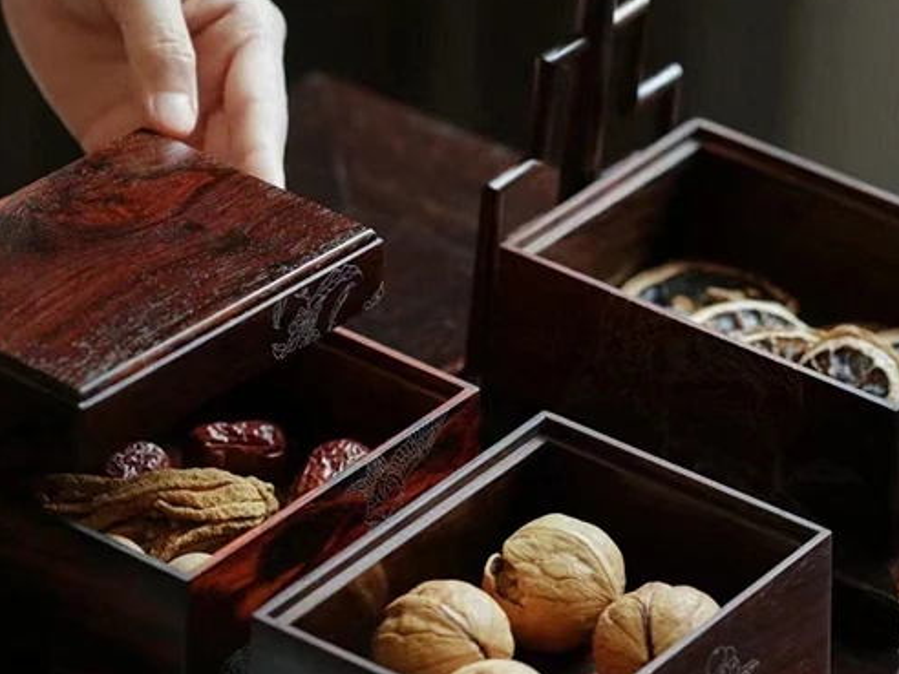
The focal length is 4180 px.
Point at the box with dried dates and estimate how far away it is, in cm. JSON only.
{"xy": [152, 411], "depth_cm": 118.4}
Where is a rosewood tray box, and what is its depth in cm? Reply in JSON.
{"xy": [788, 205], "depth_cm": 139.5}
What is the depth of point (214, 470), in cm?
122.3
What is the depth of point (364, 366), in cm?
127.3
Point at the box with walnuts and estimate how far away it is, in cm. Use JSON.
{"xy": [545, 651], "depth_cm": 121.3}
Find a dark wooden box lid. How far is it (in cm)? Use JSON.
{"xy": [121, 282], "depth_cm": 121.6}
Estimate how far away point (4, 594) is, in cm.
122.5
